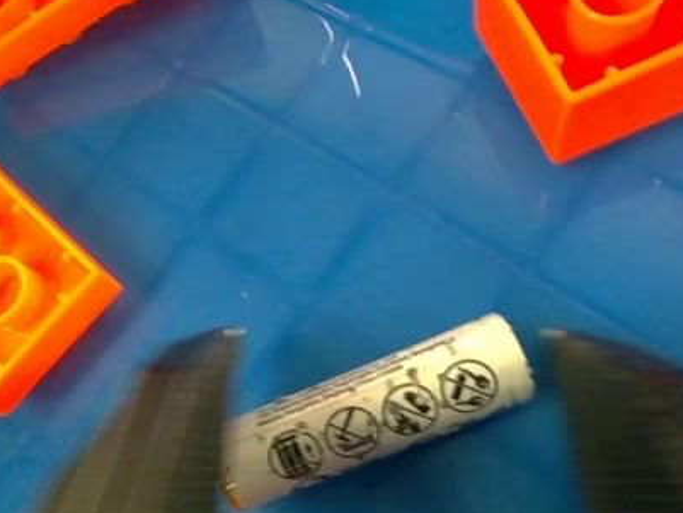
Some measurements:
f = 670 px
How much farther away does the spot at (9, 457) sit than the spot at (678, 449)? Around 4.8 cm.
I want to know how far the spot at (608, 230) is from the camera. Around 11.4 cm.
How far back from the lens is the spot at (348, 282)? Around 11.9 cm.
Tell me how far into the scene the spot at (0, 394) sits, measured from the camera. Around 11.7 cm.
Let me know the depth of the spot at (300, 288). Around 12.0 cm.
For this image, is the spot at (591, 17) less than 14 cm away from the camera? Yes.
